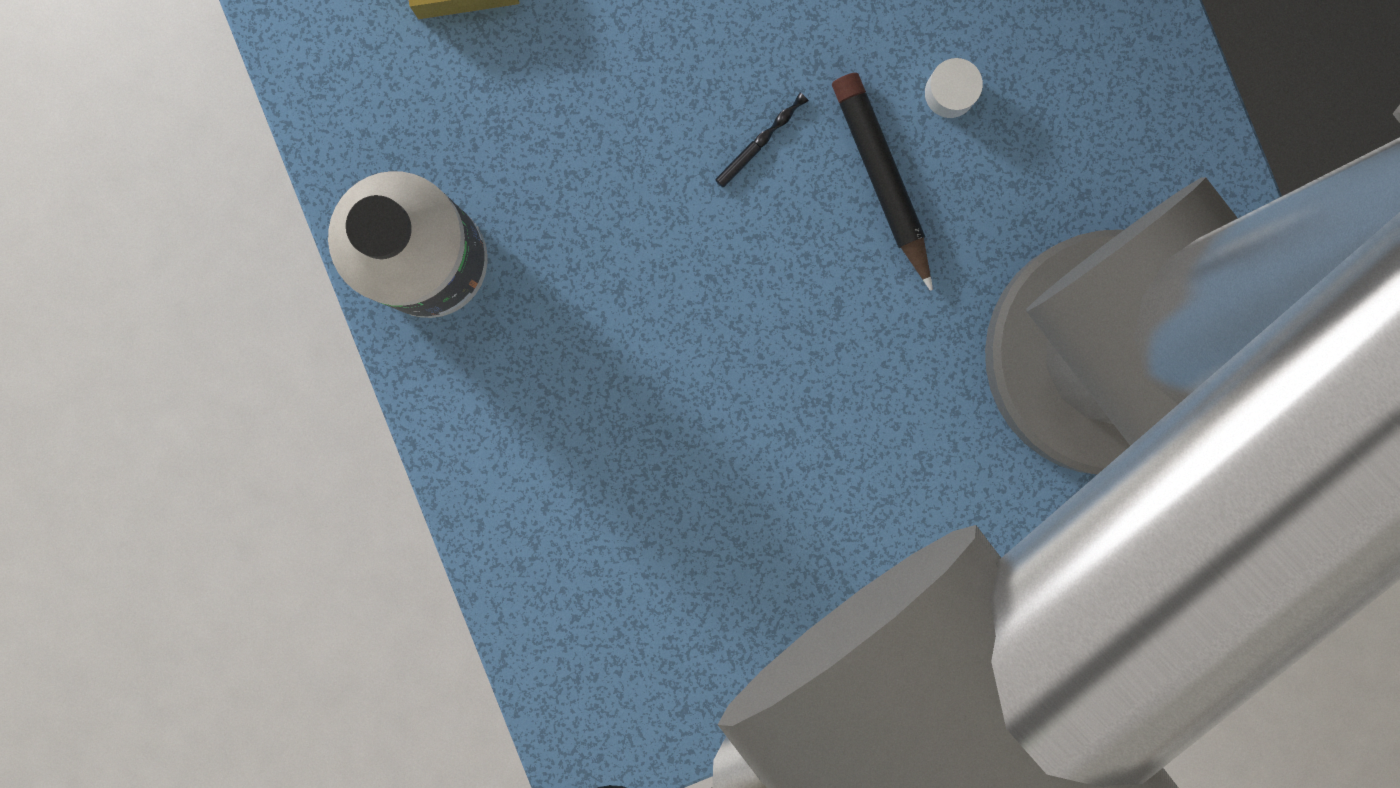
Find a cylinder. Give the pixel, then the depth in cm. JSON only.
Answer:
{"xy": [953, 88], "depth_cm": 100.7}

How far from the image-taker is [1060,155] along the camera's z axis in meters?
1.033

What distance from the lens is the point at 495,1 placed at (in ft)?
3.350

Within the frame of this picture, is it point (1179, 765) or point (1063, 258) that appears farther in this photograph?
point (1179, 765)

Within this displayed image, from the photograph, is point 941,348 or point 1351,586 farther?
point 941,348

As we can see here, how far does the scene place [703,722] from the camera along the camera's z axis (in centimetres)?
102.6

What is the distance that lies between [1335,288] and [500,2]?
62.4 centimetres

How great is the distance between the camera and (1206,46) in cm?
103.4

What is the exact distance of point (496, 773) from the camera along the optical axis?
1.899 metres

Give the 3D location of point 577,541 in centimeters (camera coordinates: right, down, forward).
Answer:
(-7.1, 8.5, 102.8)

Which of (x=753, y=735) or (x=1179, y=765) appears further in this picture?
(x=1179, y=765)

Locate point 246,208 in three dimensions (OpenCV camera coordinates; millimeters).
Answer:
(-486, -199, 1912)

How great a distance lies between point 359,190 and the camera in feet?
2.979

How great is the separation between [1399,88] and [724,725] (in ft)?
2.633

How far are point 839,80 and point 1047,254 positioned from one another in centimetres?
15.4

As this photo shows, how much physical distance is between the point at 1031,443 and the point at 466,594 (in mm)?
333

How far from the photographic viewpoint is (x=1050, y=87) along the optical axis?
3.391 ft

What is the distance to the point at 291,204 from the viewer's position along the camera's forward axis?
1.912 meters
